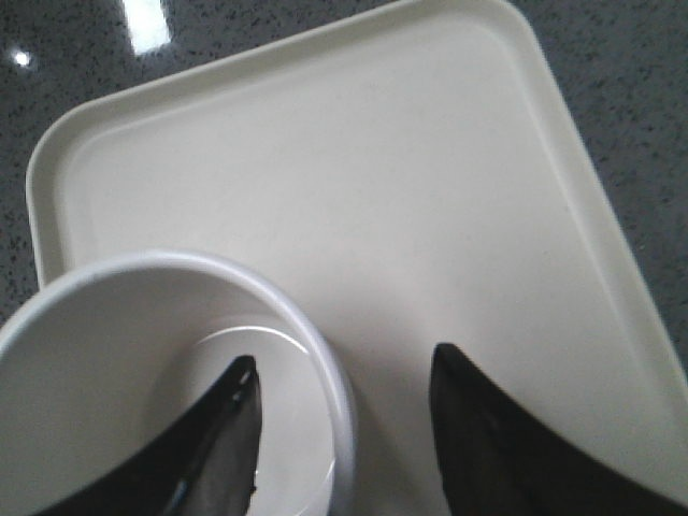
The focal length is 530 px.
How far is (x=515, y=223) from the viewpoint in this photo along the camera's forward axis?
0.707ft

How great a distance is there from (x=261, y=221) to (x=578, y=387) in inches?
5.52

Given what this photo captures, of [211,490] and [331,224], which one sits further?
[331,224]

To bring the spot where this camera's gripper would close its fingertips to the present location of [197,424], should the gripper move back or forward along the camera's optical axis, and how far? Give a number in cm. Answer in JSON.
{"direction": "back", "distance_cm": 3.2}

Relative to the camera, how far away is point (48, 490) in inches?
5.66

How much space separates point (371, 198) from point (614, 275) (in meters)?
0.099

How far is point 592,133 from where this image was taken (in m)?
0.224

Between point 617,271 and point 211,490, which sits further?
point 617,271

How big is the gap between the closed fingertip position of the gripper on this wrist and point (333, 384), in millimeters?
8

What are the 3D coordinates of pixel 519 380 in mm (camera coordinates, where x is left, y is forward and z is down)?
(-68, 201, 51)

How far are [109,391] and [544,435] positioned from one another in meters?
0.137

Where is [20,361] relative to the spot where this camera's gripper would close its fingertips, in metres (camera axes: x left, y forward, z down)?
(0.083, 0.017, -0.003)

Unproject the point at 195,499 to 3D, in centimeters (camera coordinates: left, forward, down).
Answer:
(1.8, 6.8, 3.2)

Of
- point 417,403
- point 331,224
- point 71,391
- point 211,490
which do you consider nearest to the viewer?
point 211,490

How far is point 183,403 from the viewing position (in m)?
0.205

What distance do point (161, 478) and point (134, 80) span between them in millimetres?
223

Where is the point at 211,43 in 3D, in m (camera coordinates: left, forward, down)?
(0.061, 0.252, -0.095)

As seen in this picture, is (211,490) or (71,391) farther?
(71,391)

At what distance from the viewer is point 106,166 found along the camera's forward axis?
9.40 inches

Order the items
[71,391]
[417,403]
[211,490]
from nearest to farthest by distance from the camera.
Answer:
[211,490] < [71,391] < [417,403]

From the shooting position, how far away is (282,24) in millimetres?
251

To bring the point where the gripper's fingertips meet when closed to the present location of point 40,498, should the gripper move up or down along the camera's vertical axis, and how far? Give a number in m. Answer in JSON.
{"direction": "down", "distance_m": 0.035}

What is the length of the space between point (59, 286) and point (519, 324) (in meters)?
0.159

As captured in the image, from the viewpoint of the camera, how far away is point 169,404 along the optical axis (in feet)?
0.659

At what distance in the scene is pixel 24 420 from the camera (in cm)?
13.9

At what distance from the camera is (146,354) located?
0.591ft

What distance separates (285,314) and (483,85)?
0.505 feet
